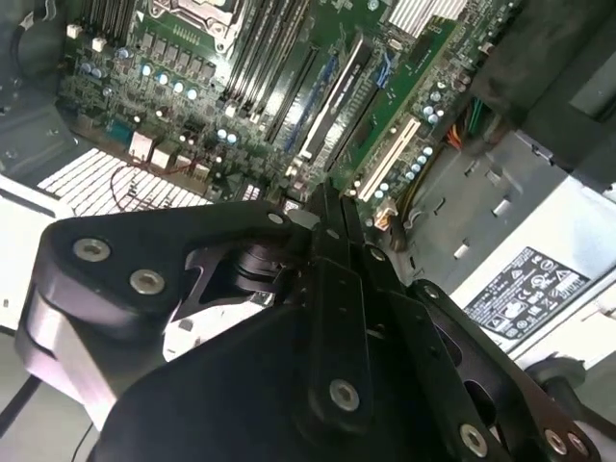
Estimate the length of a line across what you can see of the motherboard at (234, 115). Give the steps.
Real size ≈ 34.1 cm
Edge pixels: (66, 115), (458, 115)
Size in pixels = 458 - 66 = 392 px
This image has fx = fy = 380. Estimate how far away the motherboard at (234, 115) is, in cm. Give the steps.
Distance from the camera = focal length * real size / size in pixels = 380 * 34.1 / 392 = 33.1 cm
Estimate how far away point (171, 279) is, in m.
0.08
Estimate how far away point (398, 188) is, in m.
0.36
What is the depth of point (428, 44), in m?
0.29
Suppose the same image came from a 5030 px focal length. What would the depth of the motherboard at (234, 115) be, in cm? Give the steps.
Distance from the camera = focal length * real size / size in pixels = 5030 * 34.1 / 392 = 437.6 cm
